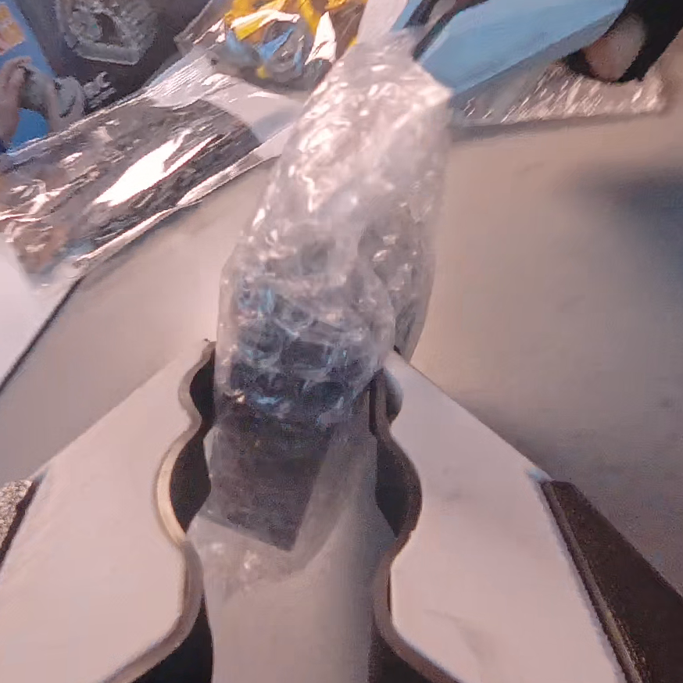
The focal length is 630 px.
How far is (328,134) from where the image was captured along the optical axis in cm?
12.6

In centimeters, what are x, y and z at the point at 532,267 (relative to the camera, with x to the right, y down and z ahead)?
(7.7, -2.8, 26.8)

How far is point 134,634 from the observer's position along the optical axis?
66 mm

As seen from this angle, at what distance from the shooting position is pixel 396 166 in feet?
0.405

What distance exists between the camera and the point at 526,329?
0.245 meters

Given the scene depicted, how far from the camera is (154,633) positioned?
0.219ft

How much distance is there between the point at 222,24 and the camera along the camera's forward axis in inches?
17.42

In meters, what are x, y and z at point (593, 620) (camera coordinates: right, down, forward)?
(0.029, 0.033, 0.072)

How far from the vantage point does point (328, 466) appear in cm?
12.8

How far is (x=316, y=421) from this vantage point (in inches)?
4.85

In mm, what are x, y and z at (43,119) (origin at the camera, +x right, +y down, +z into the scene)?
(-220, -158, 472)

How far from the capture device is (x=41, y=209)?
38.0cm
